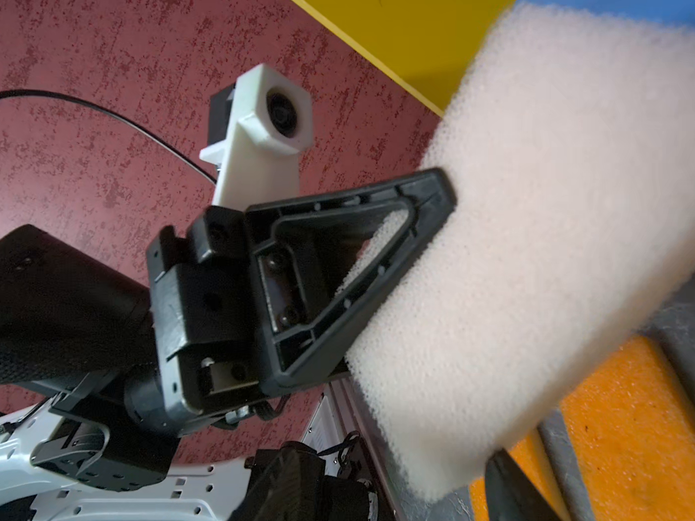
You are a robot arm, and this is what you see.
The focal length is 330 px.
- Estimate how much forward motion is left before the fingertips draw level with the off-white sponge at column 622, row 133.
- 1.5 cm.
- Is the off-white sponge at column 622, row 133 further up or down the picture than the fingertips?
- Up.
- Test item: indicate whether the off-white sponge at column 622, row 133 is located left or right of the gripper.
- Right.
